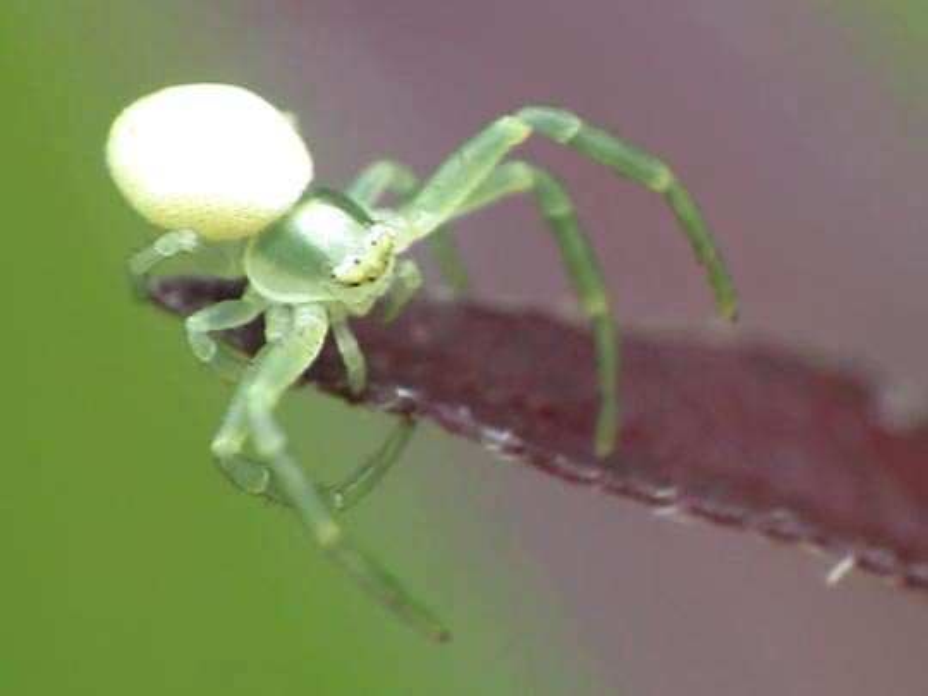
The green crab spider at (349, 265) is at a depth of six centimetres.
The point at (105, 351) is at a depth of seven centimetres.
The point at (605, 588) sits seven centimetres from the camera.
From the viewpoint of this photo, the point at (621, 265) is seven centimetres away.
